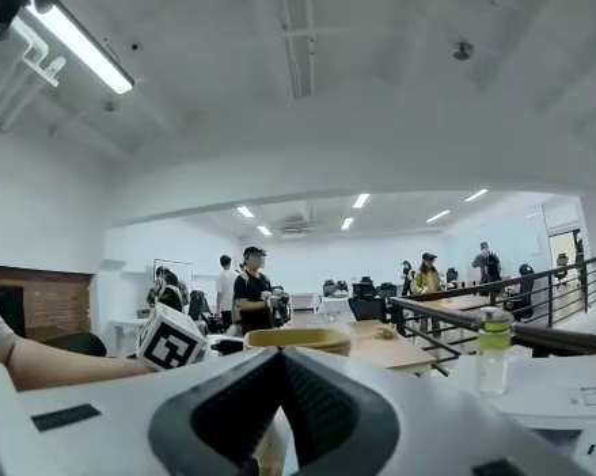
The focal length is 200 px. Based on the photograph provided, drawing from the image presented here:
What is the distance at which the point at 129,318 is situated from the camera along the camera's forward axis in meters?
2.30

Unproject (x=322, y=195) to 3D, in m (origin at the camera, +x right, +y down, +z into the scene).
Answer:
(0.257, -0.439, 2.119)

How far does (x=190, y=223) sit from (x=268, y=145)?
3080 mm

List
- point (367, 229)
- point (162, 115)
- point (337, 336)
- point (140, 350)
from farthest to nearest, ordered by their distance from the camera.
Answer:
point (367, 229) > point (162, 115) > point (337, 336) > point (140, 350)

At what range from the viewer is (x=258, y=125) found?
215.5 centimetres

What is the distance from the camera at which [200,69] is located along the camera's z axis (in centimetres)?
169.4

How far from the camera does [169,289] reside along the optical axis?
2197 millimetres

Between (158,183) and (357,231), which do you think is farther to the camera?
(357,231)

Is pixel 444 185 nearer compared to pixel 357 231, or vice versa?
pixel 444 185

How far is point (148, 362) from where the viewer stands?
18.7 cm

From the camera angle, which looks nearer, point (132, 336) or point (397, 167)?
point (397, 167)

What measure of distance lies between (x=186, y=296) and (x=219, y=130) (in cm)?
222.5

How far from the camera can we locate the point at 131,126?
201.6 centimetres

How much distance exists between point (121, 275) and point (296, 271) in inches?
151.60

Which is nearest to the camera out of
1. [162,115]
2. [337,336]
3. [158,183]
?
[337,336]

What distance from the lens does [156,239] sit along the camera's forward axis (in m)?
3.19

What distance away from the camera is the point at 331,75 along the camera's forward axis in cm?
210.0

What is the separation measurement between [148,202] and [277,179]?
1.64 metres

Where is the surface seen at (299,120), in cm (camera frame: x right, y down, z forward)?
(2.6, -132.2, 212.7)

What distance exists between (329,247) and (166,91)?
4.58 meters

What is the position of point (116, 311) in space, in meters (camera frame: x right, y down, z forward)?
(-2.516, 1.004, 2.143)

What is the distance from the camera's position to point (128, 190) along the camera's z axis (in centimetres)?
221.7

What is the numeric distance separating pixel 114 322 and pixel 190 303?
1.39 metres
